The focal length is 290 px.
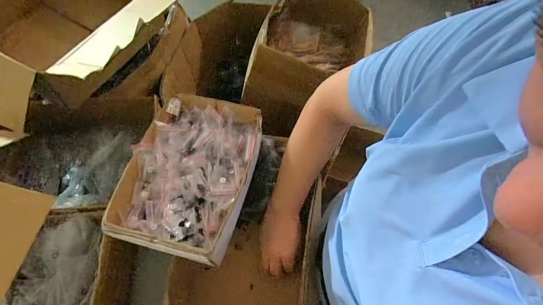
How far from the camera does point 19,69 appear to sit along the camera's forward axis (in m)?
0.47

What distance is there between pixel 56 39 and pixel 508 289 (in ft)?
3.18

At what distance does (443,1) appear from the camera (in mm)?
694

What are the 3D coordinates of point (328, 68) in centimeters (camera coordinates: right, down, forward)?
(15.7, -23.1, 79.0)

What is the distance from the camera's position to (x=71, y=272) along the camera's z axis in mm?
446

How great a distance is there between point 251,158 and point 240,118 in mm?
95

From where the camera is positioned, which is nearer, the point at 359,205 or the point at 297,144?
the point at 359,205

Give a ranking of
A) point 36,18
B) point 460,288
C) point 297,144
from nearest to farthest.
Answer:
point 460,288, point 297,144, point 36,18

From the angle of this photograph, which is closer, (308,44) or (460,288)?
(460,288)

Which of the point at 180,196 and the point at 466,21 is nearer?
the point at 466,21

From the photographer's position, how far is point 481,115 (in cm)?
22.6

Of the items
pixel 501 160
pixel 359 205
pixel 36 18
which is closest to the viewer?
pixel 501 160

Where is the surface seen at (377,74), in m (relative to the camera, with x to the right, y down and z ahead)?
(0.124, -0.091, 0.336)

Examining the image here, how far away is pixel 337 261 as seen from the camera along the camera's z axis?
0.41m

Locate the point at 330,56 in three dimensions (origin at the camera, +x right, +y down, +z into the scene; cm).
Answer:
(16.1, -26.2, 78.3)

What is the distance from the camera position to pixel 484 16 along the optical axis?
241 millimetres

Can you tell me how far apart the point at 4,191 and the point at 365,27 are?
0.87 metres

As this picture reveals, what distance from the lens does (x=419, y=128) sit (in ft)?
0.92

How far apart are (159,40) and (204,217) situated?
495 mm

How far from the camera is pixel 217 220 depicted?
432 mm

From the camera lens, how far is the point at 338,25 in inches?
31.54

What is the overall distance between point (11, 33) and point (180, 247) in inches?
29.07

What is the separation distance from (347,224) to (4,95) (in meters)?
0.59
